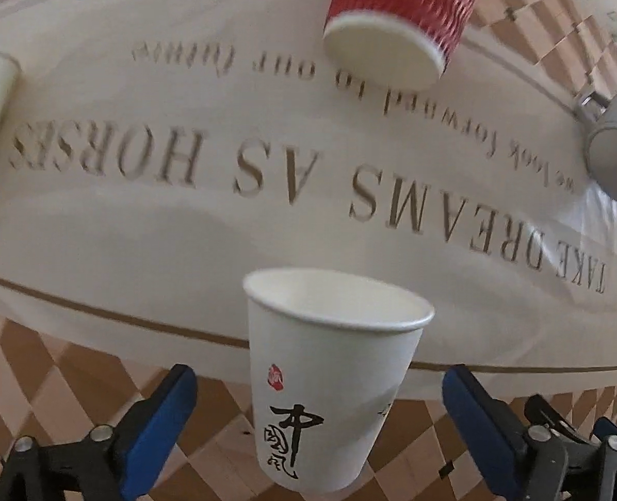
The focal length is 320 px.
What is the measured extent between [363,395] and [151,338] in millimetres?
115

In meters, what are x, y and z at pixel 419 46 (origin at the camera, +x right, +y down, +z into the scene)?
(0.046, -0.088, 0.108)

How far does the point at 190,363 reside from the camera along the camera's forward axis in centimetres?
15.1

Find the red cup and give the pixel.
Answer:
(406, 4)

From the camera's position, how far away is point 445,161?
17.1cm

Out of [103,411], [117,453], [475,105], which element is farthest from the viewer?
[475,105]

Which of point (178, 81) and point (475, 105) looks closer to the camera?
point (178, 81)

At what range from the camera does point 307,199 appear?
0.522 feet

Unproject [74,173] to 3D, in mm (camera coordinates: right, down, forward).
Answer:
(-132, -46, 140)

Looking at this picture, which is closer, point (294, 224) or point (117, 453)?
point (117, 453)

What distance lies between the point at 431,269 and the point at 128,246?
165 millimetres

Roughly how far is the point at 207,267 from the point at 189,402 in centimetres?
6.9

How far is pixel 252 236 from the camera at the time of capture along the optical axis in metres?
0.155

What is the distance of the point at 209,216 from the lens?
15.2cm

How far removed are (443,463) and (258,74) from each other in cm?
28.0

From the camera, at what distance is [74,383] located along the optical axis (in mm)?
140

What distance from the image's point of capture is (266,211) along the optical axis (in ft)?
0.513

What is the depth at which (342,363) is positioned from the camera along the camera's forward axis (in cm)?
8.7

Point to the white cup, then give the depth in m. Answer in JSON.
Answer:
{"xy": [329, 381], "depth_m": 0.089}
